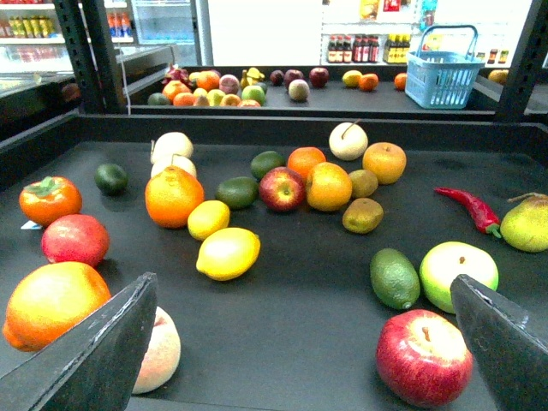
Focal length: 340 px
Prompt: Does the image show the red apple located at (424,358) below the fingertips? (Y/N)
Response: Y

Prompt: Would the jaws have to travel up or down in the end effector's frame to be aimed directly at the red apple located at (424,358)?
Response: down

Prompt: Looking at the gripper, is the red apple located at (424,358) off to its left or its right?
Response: right

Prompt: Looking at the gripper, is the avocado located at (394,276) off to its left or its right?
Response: right

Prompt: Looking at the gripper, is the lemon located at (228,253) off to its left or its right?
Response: left

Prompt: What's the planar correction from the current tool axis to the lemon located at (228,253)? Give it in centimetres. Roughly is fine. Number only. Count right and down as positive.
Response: (-7, 22)

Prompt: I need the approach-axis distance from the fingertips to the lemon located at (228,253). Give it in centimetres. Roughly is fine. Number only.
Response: 30

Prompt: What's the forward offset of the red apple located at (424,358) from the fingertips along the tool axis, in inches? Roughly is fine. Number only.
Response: 4

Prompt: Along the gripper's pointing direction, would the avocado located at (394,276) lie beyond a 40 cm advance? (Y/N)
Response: N

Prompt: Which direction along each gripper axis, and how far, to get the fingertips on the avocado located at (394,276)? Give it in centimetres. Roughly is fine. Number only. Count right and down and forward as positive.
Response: (14, 21, 25)

